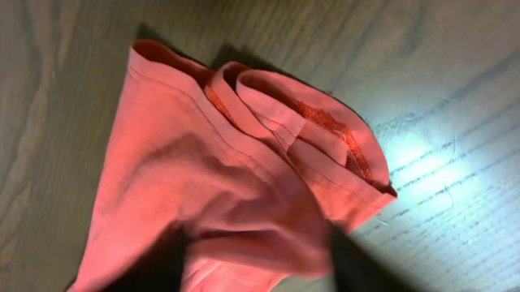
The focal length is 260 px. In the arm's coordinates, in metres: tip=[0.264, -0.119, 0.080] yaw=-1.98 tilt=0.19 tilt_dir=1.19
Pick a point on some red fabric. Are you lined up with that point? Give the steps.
Red fabric: at (244, 159)
Where the gripper would land: (281, 153)
Offset right in the picture ≈ -0.022 m
Offset up in the picture ≈ -0.005 m
Picture right, in the arm's axes = (cos(yaw), sin(yaw)) = (cos(-1.98), sin(-1.98)) = (-0.398, -0.917)
Picture up, in the arm's axes = (-sin(yaw), cos(yaw)) = (0.917, -0.398)
Move = offset right * picture right + offset up * picture up = -0.022 * (-0.398, -0.917) + (-0.005) * (0.917, -0.398) = (0.004, 0.022) m
New position = tip + move = (0.264, -0.119) + (0.004, 0.022) = (0.268, -0.097) m
Distance to move = sqrt(0.004^2 + 0.022^2) = 0.022 m
Lined up (within 0.02 m)? 0.022 >= 0.02, so no
